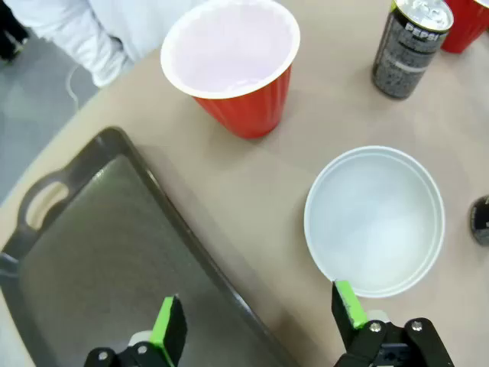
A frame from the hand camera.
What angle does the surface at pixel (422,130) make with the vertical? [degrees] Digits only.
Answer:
90
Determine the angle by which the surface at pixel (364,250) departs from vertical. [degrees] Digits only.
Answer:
88
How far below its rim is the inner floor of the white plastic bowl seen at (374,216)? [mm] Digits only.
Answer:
48
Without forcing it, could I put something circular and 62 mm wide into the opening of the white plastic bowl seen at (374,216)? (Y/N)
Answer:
Y
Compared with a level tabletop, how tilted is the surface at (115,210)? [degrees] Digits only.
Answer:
1
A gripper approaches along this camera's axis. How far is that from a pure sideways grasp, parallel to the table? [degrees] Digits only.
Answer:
73
